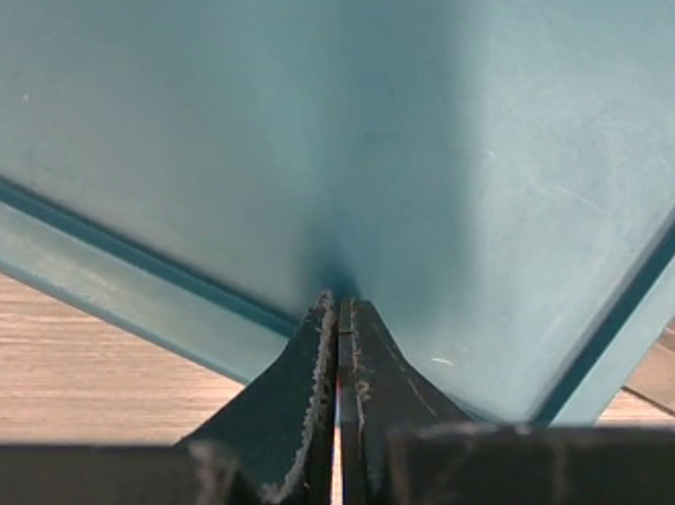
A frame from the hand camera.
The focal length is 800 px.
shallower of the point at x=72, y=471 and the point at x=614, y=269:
The point at x=72, y=471
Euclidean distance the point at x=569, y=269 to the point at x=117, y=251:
8.3 centimetres
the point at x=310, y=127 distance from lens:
13.7 centimetres
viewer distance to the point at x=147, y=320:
14.9 centimetres
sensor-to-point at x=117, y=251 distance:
14.5 centimetres
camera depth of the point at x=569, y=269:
14.8 centimetres
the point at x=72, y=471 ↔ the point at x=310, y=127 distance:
10.7 centimetres
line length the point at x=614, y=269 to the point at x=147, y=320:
8.7 centimetres
